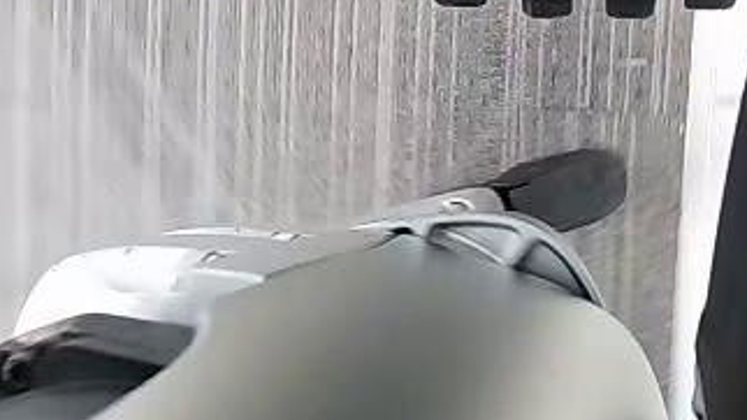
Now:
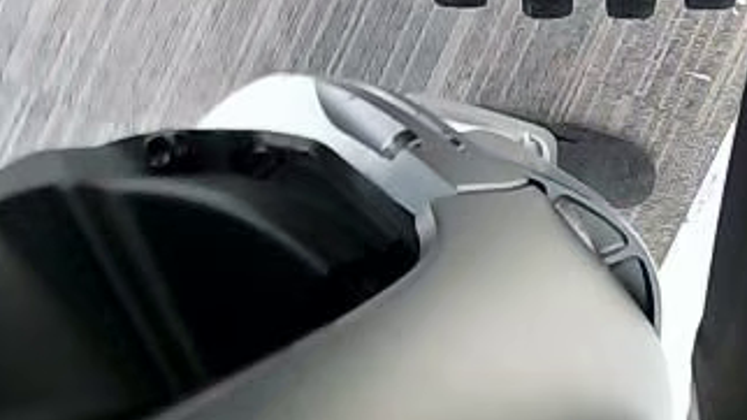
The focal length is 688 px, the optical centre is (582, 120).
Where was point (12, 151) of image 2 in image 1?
hidden
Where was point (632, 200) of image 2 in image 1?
[619, 213]
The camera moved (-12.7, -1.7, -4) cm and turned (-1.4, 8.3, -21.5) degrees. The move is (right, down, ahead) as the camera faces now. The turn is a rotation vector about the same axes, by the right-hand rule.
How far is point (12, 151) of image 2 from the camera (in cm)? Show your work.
In image 1: hidden, so can't triangulate
Estimated depth ≈ 55.7 cm
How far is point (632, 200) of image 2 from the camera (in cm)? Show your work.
In image 1: (619, 213)
Lens distortion: small
Without the rotation = (619, 213) rotated by (1.4, -8.3, 21.5) degrees = (488, 185)
Parallax in x = 488 − 632 = -144 px
Pixels from centre = 488 − 582 = -94 px
Depth = (focal length × move right − pixels from centre × move ahead) ÷ parallax = (688 × (-12.7) − (-94) × (-4)) ÷ (-144) = (-8737.6 − 376) ÷ (-144) = -9113.6 ÷ (-144) = 63.3 cm
